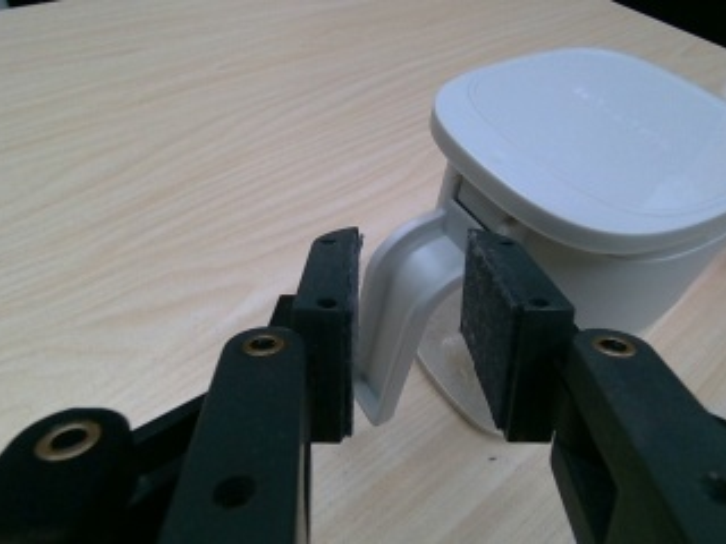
Tell me if the surface at [402, 327] is nearer to the camera than 180 mm. yes
camera to the white handle at pixel [400, 307] distance pls
In mm, please. 122 mm
What's the distance to the surface at [649, 28] from the camera position? In mm, please. 470 mm
Let me check the distance from the white handle at pixel [400, 307] to the surface at [579, 393]. In mm, please. 57 mm
Need to know the nearer one: the surface at [477, 411] or the surface at [579, 393]. the surface at [579, 393]
Is the distance from the camera to the surface at [686, 413] greater than the distance to the surface at [693, 223]? no
what depth is the surface at [622, 243] at
In mm, please. 105 mm
